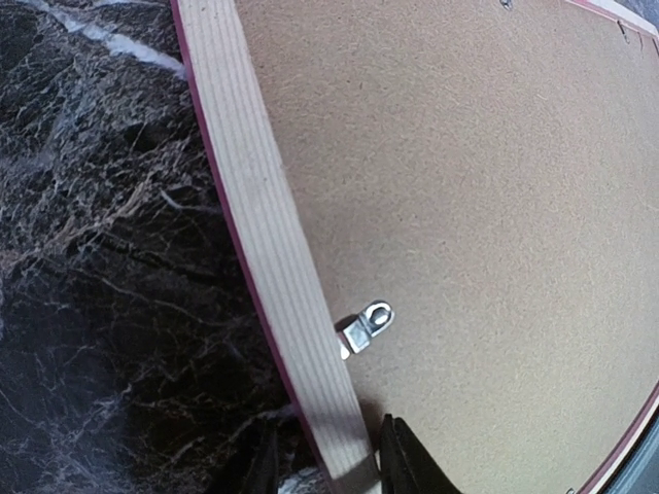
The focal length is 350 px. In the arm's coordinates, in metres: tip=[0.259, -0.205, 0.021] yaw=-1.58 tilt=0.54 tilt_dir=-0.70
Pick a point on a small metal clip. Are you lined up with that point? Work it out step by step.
Small metal clip: pixel (374, 319)
Going straight down, the gripper lands at: (329, 435)
Error right in the image ≈ 0.015 m
Error up in the image ≈ 0.034 m
Image right, in the arm's axes = (cos(yaw), sin(yaw)) = (cos(-1.58), sin(-1.58)) = (-0.009, -1.000)
Image up, in the arm's axes = (-sin(yaw), cos(yaw)) = (1.000, -0.009)
Move = error right · image right + error up · image up = 0.015 · (-0.009, -1.000) + 0.034 · (1.000, -0.009) = (0.034, -0.015) m
Target = tip + move = (0.259, -0.205) + (0.034, -0.015) = (0.293, -0.220) m
Length of the move = √(0.034² + (-0.015)²) = 0.037 m
Lined up (within 0.02 m)? 0.037 ≥ 0.02, so no
